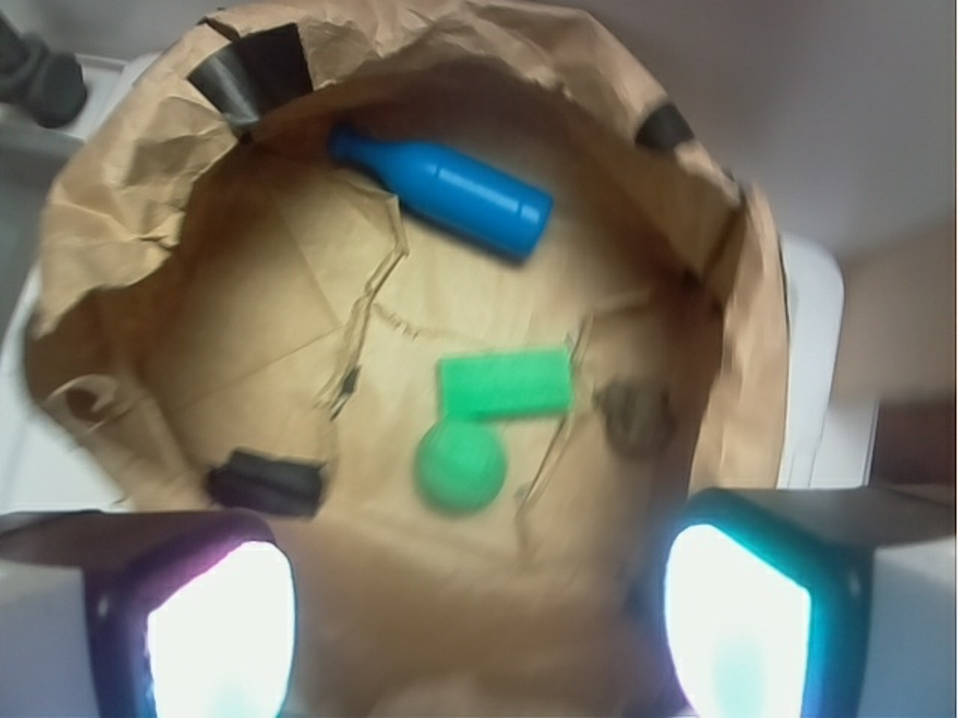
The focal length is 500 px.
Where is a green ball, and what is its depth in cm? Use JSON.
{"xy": [460, 455], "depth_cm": 20.4}
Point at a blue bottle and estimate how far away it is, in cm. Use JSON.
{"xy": [460, 193], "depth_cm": 22.8}
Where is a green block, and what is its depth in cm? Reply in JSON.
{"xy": [503, 385], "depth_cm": 23.2}
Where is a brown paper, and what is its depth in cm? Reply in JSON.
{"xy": [228, 277], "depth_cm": 24.0}
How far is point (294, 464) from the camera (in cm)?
23.1
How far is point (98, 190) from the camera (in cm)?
14.3
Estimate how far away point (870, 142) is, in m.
0.193
